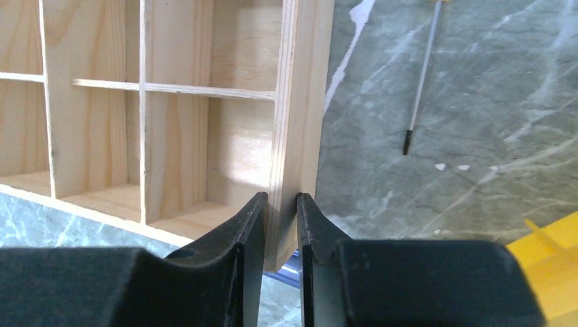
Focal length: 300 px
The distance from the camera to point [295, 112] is 13.4 centimetres.
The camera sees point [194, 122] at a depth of 18.6 centimetres.
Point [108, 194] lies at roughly 19.9 centimetres from the camera.
